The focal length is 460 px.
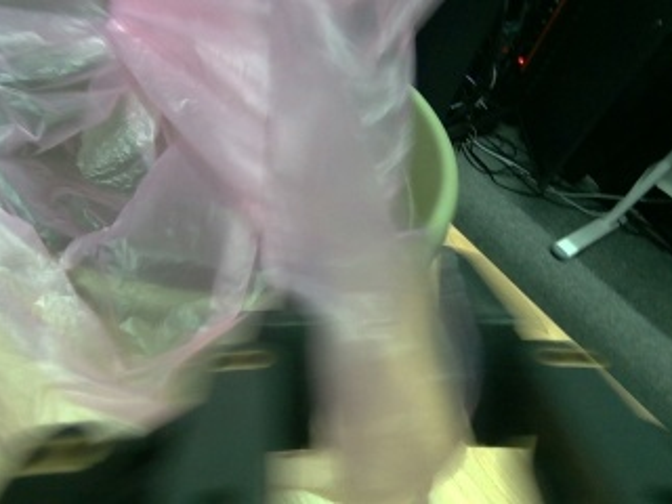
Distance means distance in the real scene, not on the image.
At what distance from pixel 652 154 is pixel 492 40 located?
27.50 inches

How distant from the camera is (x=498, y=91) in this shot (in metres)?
1.854

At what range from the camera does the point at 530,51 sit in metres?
1.785

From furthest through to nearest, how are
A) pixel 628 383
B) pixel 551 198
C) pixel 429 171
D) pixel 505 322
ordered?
pixel 551 198, pixel 628 383, pixel 429 171, pixel 505 322

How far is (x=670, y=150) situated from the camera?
1.544 metres

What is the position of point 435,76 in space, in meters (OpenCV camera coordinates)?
(0.336, -0.591, 1.533)

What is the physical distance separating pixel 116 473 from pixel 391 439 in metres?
0.043

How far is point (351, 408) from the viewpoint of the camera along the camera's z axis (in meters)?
0.078

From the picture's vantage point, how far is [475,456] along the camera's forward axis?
331 millimetres

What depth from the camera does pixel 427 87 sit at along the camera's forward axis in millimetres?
1557

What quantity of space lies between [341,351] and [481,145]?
196.4cm

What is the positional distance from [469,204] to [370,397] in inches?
64.39

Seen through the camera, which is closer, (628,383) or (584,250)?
(628,383)

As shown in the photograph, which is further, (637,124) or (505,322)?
(637,124)

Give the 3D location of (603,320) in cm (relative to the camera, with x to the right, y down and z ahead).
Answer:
(85.0, 21.7, 143.3)

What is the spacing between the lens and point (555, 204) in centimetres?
177.4

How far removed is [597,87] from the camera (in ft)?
4.665

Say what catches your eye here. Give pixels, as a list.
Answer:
- bag [360,316]
